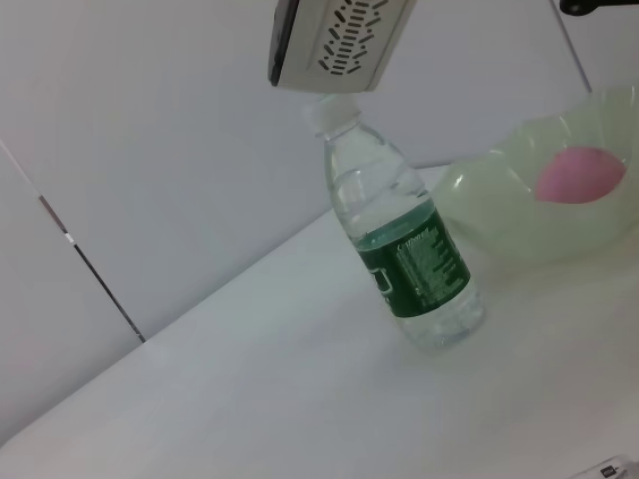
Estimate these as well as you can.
the spot at <90, 137> distance from viewpoint: 0.820 m
viewer distance to the spot at <148, 8>: 0.835 m
distance camera to the spot at <245, 305>: 0.767 m
